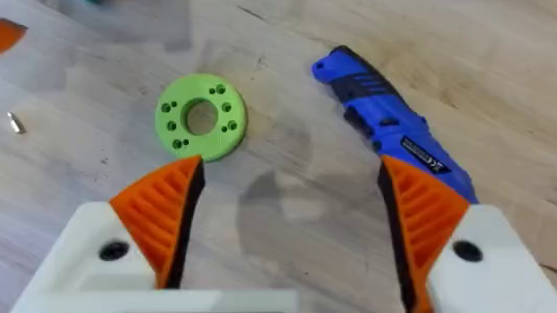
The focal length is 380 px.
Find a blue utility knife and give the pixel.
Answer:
[390,127]

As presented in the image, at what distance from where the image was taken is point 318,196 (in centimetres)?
37.6

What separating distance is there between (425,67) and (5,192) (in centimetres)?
44.7

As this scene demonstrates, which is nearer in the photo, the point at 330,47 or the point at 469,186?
the point at 469,186

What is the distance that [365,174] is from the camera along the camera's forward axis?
1.229 feet

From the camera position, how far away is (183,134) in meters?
0.370

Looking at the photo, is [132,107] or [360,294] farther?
[132,107]

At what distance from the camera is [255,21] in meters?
0.393

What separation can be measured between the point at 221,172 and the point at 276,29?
15.9cm

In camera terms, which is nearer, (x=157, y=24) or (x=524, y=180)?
(x=524, y=180)

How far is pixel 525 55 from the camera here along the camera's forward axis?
0.377m

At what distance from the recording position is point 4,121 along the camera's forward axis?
397mm

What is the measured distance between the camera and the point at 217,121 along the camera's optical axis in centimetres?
38.3

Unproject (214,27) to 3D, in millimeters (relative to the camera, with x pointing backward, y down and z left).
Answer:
(-394, -136, 68)

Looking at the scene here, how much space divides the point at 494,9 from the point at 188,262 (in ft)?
1.316

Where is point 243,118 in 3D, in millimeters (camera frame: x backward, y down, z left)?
(-371, -37, 35)

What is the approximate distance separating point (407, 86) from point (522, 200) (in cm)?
15.4

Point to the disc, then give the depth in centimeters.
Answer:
[199,118], 38.4 centimeters

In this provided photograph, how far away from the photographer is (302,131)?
1.252ft
